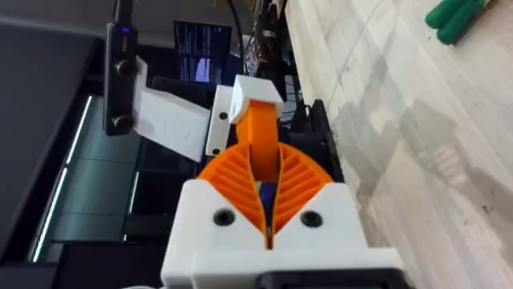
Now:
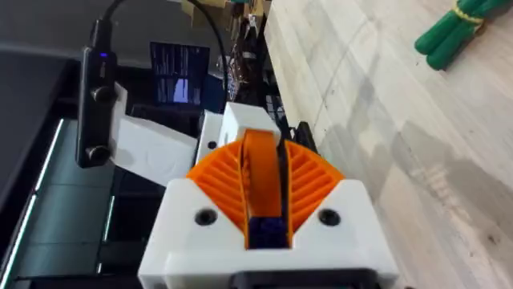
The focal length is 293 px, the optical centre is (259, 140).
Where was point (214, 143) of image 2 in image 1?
[225, 114]
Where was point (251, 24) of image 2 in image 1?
[273, 2]
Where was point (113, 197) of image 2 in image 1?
[137, 172]
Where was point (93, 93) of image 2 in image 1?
[116, 66]
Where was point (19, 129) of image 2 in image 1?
[51, 105]
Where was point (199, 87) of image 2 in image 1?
[221, 67]
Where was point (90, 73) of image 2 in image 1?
[113, 47]
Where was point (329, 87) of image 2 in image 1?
[344, 65]
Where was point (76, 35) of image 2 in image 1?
[103, 14]
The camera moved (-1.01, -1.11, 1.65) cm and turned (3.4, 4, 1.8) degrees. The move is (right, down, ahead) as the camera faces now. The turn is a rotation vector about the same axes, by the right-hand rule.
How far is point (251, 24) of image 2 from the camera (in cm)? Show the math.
In image 1: (273, 2)
Lens distortion: small
With the camera's turn undone = (273, 2) rotated by (-3.4, -4, -1.8) degrees = (248, 23)
Parallax in x = 248 - 251 = -3 px, too small to triangulate
Depth: about 96.8 cm
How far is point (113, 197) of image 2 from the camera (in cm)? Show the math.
In image 1: (137, 172)
Lens distortion: small
With the camera's turn undone = (137, 172) rotated by (-3.4, -4, -1.8) degrees = (112, 195)
Parallax in y = 195 - 197 = -2 px, too small to triangulate
Depth: about 332.6 cm
